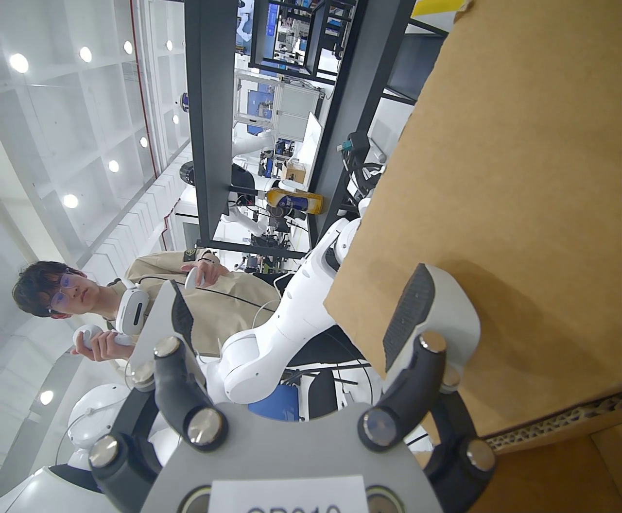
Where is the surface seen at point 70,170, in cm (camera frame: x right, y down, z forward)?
(-342.4, -130.5, 326.7)

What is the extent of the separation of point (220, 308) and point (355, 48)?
2.620 feet

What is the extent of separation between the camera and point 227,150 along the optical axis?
670mm

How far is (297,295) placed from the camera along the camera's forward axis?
37.5 centimetres

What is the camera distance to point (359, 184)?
1.336 ft

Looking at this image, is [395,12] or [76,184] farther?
[76,184]

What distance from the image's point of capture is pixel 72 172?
3.295m

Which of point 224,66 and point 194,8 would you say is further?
point 224,66

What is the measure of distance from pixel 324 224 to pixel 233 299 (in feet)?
1.214

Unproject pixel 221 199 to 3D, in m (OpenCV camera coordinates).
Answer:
(-0.245, -0.172, 0.706)

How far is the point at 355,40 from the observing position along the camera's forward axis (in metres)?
0.544

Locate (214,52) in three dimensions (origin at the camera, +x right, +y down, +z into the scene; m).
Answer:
(-0.169, -0.394, 0.422)

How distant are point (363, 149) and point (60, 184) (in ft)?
14.994

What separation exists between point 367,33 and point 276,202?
45.7cm

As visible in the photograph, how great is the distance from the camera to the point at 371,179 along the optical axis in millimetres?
396

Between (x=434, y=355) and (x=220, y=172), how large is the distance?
26.64 inches

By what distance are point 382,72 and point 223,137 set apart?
1.342 feet

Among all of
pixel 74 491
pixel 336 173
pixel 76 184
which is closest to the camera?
pixel 74 491

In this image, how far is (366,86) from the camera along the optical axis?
43.5 centimetres

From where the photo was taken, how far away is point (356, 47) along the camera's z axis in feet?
1.752

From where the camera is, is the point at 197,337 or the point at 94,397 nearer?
the point at 94,397

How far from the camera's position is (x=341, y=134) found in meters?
0.583

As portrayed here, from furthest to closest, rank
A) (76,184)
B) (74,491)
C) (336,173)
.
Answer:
(76,184) > (336,173) > (74,491)
